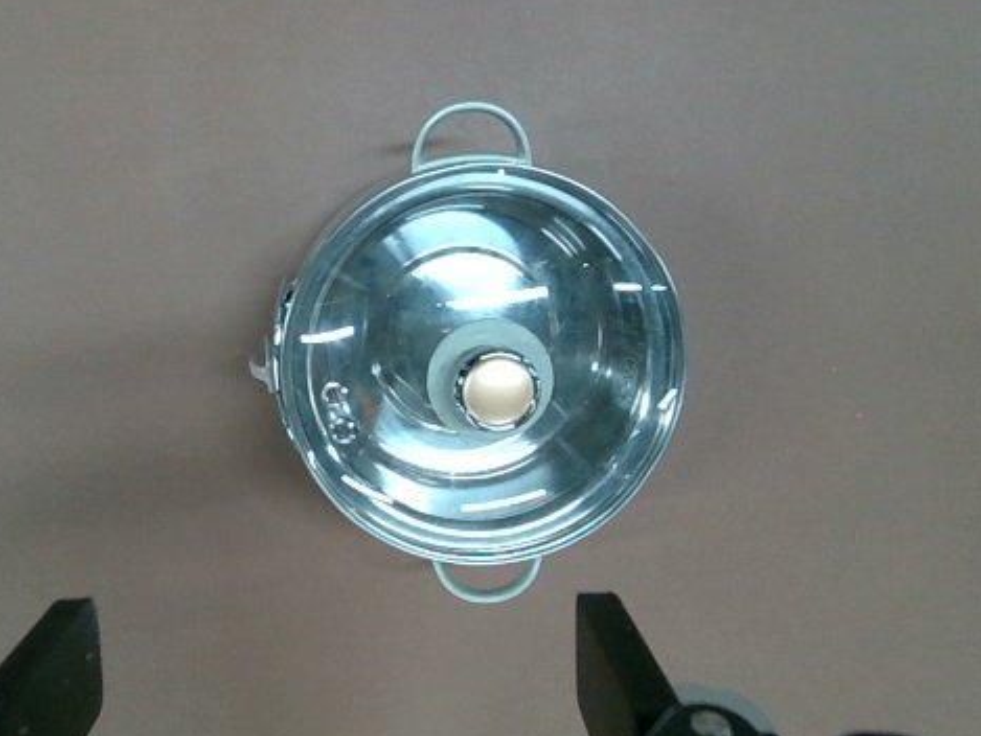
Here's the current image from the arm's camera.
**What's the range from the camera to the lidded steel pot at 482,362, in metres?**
0.439

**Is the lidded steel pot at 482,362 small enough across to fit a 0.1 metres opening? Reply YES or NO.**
NO

